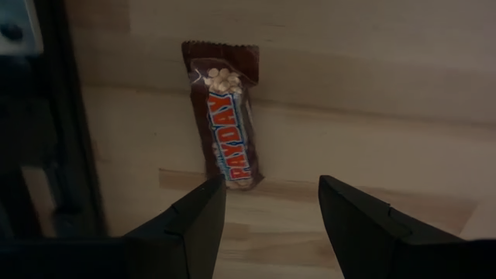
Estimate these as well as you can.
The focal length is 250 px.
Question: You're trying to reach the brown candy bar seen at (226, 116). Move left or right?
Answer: Should be left.

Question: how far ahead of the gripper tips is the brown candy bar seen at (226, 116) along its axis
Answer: 3.6 centimeters along the approach axis.

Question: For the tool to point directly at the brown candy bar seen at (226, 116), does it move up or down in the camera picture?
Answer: Move up in the image.

